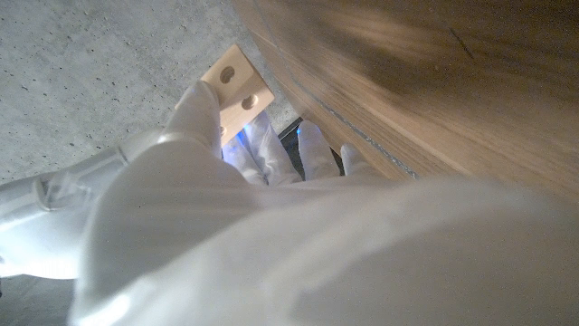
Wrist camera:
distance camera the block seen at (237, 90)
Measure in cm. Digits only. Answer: 13
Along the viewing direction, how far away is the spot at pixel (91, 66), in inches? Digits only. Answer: 20
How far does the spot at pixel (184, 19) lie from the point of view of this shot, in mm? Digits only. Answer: 537
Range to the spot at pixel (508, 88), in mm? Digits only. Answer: 112
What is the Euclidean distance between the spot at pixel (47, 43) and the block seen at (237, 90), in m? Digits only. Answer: 0.64
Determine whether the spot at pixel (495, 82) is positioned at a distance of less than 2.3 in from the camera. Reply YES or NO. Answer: NO.
